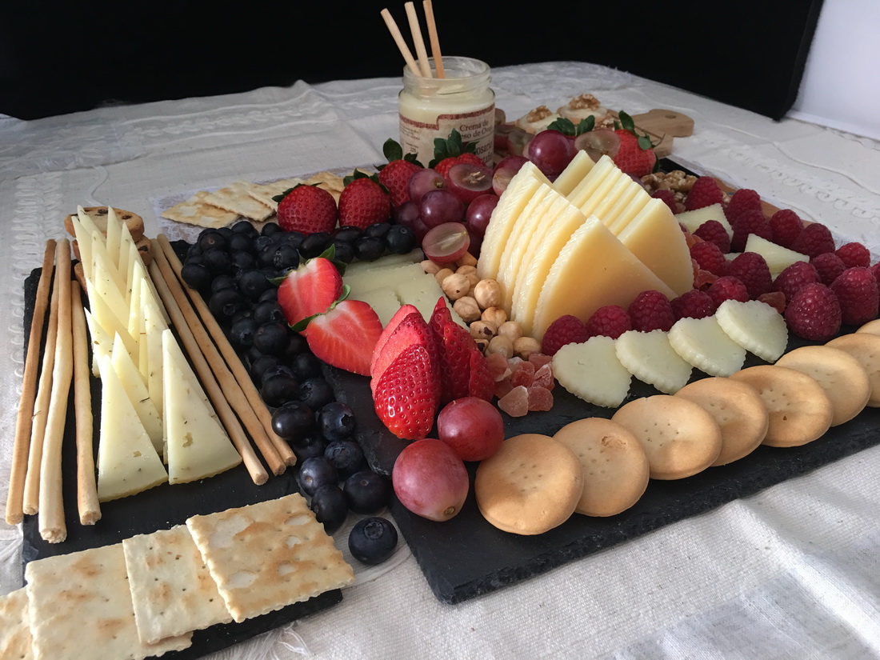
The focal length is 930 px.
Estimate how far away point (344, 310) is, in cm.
43.4
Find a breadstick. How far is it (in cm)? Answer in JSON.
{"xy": [58, 410], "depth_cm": 39.9}
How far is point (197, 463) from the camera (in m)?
0.379
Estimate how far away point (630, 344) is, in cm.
42.3
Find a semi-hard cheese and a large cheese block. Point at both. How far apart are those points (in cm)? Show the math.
Semi-hard cheese: at (190, 422), depth ≈ 37.9 cm
Large cheese block: at (591, 278), depth ≈ 44.5 cm
Gap across the image ≈ 18.6 cm
Depth gap = 44.5 − 37.9 = 6.6 cm
Straight-line distance = √(gap across the image² + depth gap²) = √(18.6² + 6.6²) = 19.7 cm
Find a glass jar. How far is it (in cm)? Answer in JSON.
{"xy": [448, 107], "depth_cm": 58.8}
